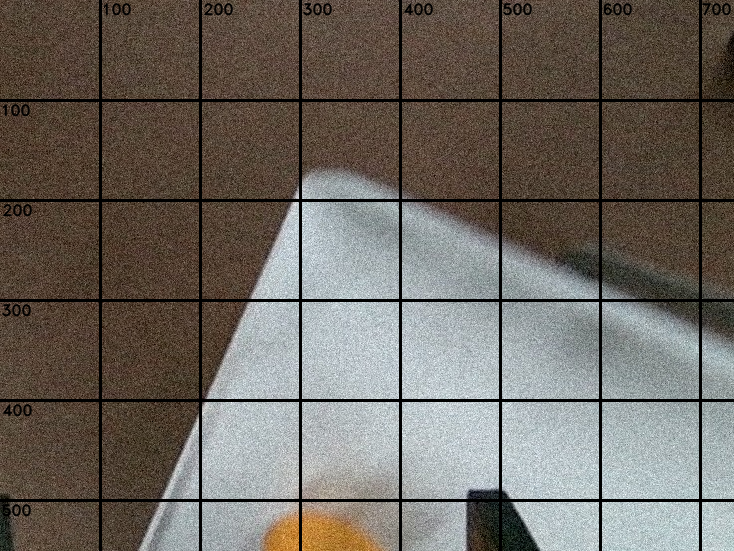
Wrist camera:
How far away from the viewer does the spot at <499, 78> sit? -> 0.415 meters
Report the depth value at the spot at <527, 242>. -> 0.436 meters
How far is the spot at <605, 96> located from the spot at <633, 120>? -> 0.020 meters
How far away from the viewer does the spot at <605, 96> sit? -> 0.423 meters
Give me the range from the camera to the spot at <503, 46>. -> 0.412 meters
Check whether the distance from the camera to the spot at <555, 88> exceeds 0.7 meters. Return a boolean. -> false
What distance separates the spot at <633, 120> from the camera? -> 0.427 meters
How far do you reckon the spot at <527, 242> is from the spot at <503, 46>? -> 0.107 meters
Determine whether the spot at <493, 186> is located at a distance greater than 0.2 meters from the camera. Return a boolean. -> true
